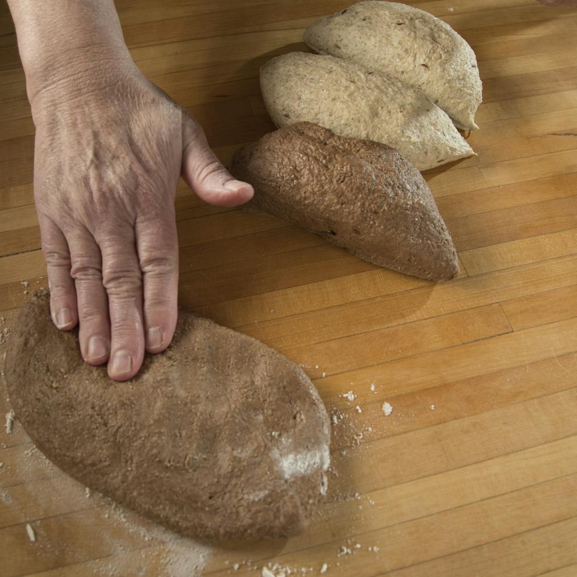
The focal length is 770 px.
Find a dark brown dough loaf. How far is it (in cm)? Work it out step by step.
Position in the image: (178, 426)
Opposite edges: (6, 372), (323, 473)
Span in the image = sqrt((323 - 6)^2 + (473 - 372)^2) = 333 px
Physical span: about 19.2 cm
Depth = focal length * physical span / span in the image = 770 * 19.2 / 333 = 44.4 cm
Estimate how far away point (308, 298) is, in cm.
51.5
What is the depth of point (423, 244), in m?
0.502
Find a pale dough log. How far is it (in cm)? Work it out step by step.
Position in the image: (359, 106)
Opposite edges: (261, 71), (473, 151)
Span in the image = sqrt((473 - 261)^2 + (151 - 71)^2) = 227 px
Physical span: about 15.8 cm
Depth = focal length * physical span / span in the image = 770 * 15.8 / 227 = 53.6 cm
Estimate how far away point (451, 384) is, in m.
0.492
